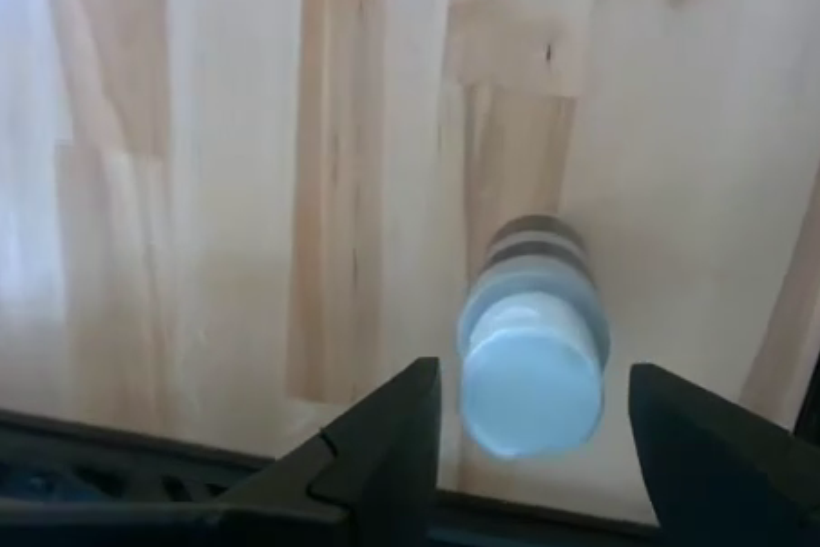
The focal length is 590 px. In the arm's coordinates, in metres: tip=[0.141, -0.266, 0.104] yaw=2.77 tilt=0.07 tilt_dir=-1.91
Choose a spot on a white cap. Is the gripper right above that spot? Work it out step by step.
White cap: pixel (533, 366)
Spot straight below the gripper: (537, 385)
Offset right in the picture: about -0.001 m
Offset up in the picture: about 0.005 m
Picture right, in the arm's axes = (cos(yaw), sin(yaw)) = (cos(2.77), sin(2.77)) = (-0.932, 0.363)
Picture up, in the arm's axes = (-sin(yaw), cos(yaw)) = (-0.363, -0.932)
Move = offset right * picture right + offset up * picture up = -0.001 * (-0.932, 0.363) + 0.005 * (-0.363, -0.932) = (-0.001, -0.005) m
New position = tip + move = (0.141, -0.266) + (-0.001, -0.005) = (0.140, -0.271) m
Length of the move = sqrt((-0.001)^2 + (-0.005)^2) = 0.005 m
Lined up (within 0.02 m)? 0.005 < 0.02, so yes
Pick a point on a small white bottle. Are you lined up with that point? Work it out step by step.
Small white bottle: pixel (533, 325)
Spot straight below the gripper: (537, 385)
Offset right in the picture: about -0.001 m
Offset up in the picture: about 0.011 m
Picture right, in the arm's axes = (cos(yaw), sin(yaw)) = (cos(2.77), sin(2.77)) = (-0.932, 0.363)
Picture up, in the arm's axes = (-sin(yaw), cos(yaw)) = (-0.363, -0.932)
Move = offset right * picture right + offset up * picture up = -0.001 * (-0.932, 0.363) + 0.011 * (-0.363, -0.932) = (-0.003, -0.011) m
New position = tip + move = (0.141, -0.266) + (-0.003, -0.011) = (0.138, -0.277) m
Length of the move = sqrt((-0.003)^2 + (-0.011)^2) = 0.011 m
Lined up (within 0.02 m)? 0.011 < 0.02, so yes
